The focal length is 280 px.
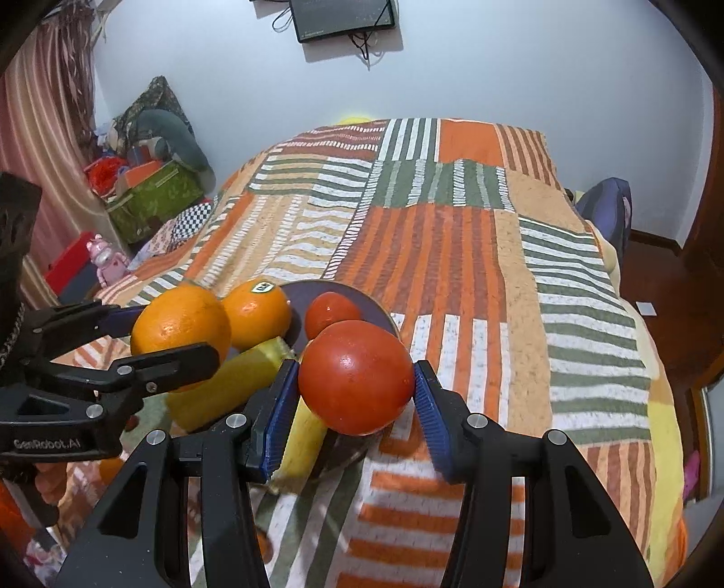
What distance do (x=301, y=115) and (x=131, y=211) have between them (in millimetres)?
1003

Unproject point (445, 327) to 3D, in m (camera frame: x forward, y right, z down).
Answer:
(0.218, 0.075, 0.022)

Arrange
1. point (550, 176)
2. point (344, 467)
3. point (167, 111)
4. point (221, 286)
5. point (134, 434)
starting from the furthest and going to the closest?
point (167, 111)
point (550, 176)
point (221, 286)
point (134, 434)
point (344, 467)

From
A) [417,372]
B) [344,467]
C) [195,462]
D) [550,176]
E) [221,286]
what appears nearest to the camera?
[195,462]

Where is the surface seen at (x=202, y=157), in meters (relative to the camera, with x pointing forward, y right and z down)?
(1.219, -0.825, -0.777)

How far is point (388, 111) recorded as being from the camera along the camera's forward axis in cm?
99.1

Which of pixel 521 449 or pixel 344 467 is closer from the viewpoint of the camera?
pixel 521 449

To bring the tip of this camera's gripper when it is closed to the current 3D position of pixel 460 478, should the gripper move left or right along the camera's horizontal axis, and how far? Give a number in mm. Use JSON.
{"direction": "right", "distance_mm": 29}

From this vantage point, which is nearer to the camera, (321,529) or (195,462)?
(195,462)

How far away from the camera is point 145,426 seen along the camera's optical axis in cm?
20.1

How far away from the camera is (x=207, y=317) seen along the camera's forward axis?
0.13 meters

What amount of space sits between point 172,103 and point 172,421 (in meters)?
1.64

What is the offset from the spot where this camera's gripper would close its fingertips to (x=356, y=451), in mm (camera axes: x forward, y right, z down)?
(25, 1, 57)

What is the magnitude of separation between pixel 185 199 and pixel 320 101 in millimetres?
902

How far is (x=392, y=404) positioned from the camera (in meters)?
0.10

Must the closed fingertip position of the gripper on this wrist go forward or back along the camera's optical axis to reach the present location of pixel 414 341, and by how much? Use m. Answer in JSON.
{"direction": "forward", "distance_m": 0.086}

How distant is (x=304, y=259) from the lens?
32.9 cm

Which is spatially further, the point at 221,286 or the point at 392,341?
the point at 221,286

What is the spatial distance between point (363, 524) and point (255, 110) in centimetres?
148.5

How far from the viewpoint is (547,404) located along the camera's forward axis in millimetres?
152

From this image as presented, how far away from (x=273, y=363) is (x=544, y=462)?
7.06 inches

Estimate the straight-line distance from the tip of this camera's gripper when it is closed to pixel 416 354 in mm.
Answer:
90

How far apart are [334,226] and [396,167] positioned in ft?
0.51

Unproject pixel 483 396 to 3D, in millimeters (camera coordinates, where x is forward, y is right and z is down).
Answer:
(170, 89, 67)

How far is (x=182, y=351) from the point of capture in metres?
0.10

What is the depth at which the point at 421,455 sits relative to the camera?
153 millimetres

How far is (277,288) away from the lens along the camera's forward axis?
0.23m
